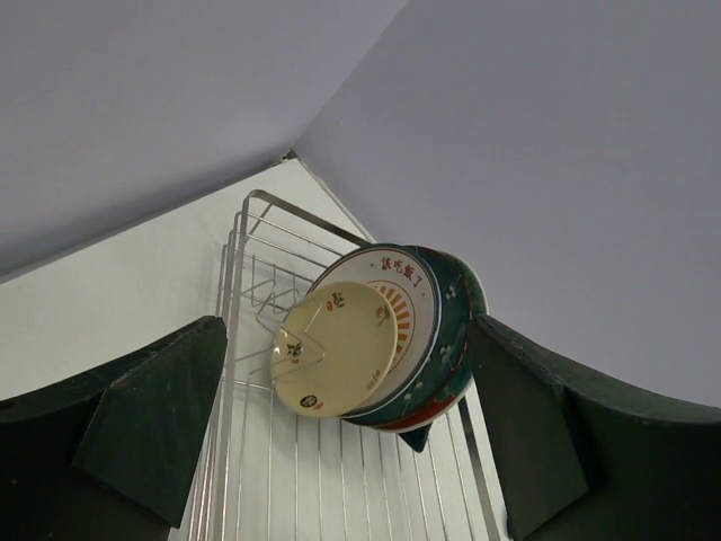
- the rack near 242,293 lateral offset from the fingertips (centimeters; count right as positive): -13.9
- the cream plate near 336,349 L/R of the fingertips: left
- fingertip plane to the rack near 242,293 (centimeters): 23.7
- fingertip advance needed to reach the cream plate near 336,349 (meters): 0.148
